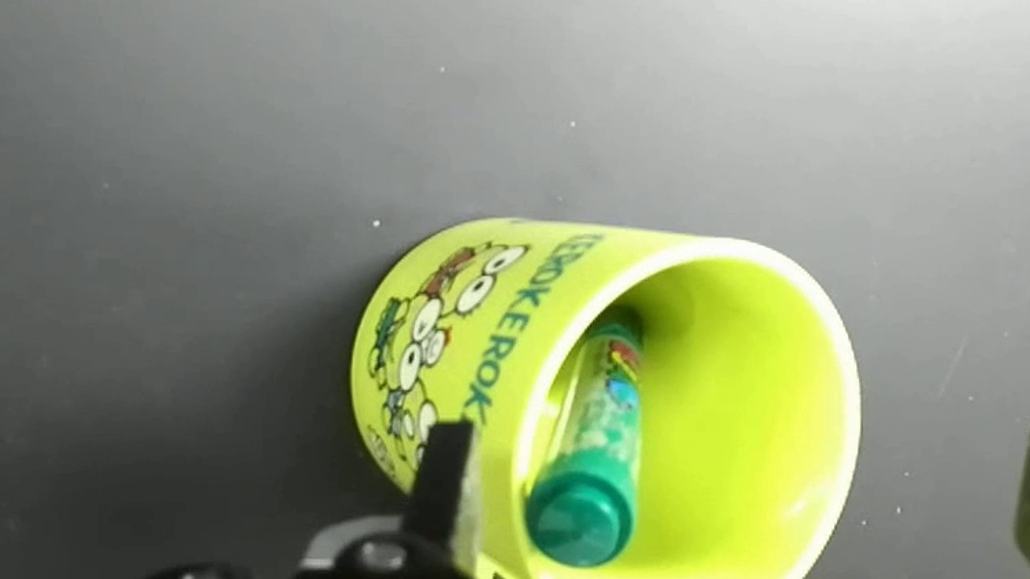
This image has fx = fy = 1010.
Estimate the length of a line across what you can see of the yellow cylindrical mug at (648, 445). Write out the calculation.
Real size ≈ 11.9 cm
Endpoints: (353, 411), (854, 469)
Size in pixels = √((854 - 353)² + (469 - 411)²) = 504 px
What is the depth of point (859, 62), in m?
0.33
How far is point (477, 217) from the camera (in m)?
0.27
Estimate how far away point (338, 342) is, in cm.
25.8
